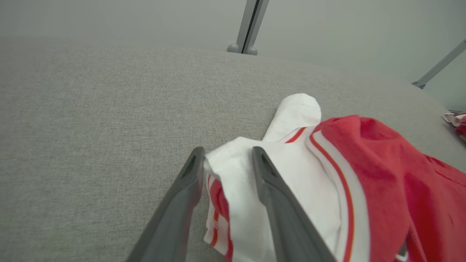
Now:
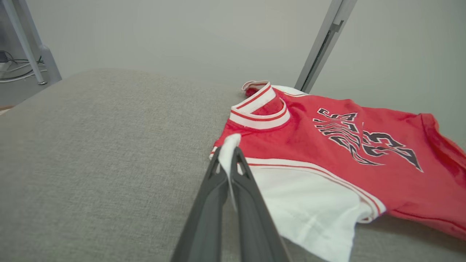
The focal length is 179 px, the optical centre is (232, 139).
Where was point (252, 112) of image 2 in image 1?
moved
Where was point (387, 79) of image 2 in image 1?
[331, 23]
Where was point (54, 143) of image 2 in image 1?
out of view
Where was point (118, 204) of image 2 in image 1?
out of view
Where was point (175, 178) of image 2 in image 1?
[50, 199]
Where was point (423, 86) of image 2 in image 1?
[363, 29]
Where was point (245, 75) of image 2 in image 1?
[178, 27]
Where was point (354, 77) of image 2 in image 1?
[299, 22]
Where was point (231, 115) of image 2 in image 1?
moved
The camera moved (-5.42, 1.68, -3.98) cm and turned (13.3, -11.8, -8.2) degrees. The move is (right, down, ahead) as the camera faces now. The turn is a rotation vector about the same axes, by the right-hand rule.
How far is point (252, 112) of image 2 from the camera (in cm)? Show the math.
Match in image 1: it moved, so can't triangulate
Depth by eye ≈ 24.3 cm
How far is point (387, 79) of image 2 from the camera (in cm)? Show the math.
Match in image 1: (331, 23)
Lens distortion: too large to triangulate
Depth by eye ≈ 62.8 cm
